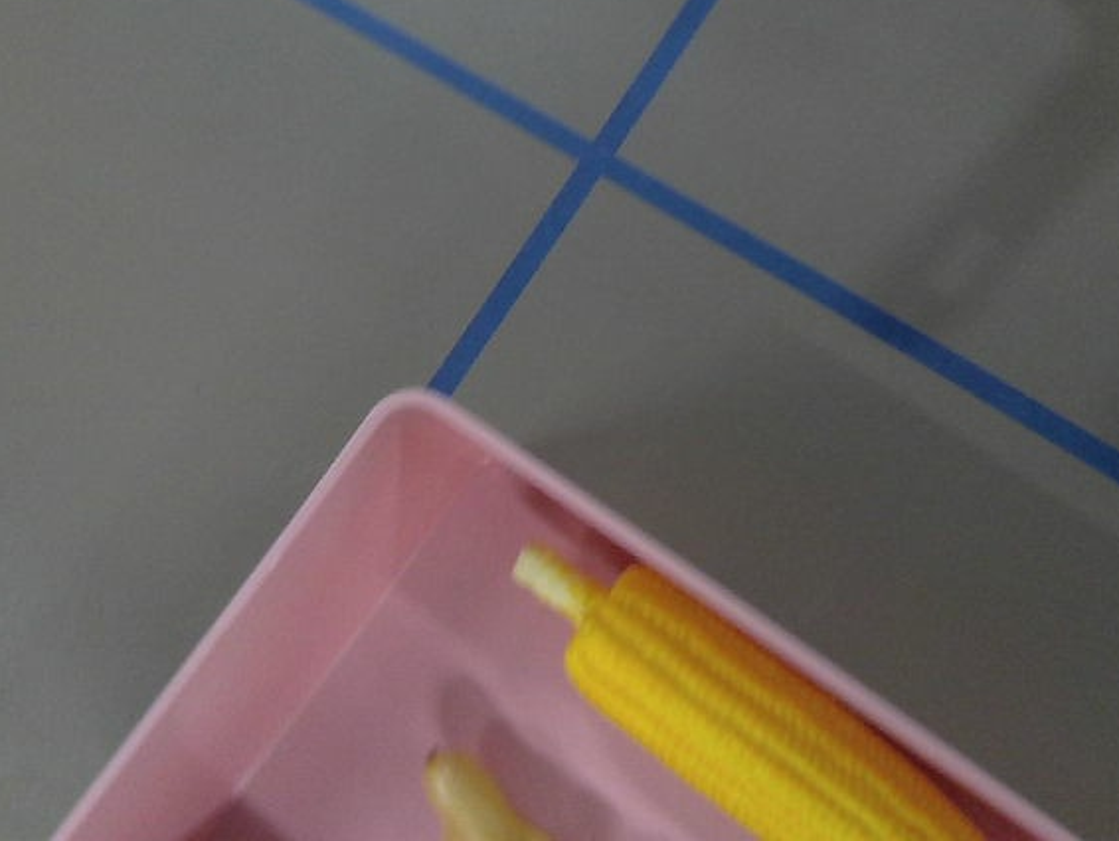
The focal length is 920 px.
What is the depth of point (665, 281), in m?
0.341
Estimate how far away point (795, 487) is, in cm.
32.3
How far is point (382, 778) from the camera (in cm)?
32.3
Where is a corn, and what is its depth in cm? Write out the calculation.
Pixel: (762, 741)
Opposite edges: (686, 779), (779, 660)
Size in pixels = sqrt((779 - 686)^2 + (779 - 660)^2) = 151 px
Actual size ≈ 4.7 cm
Depth = focal length * actual size / size in pixels = 920 * 4.7 / 151 = 28.6 cm
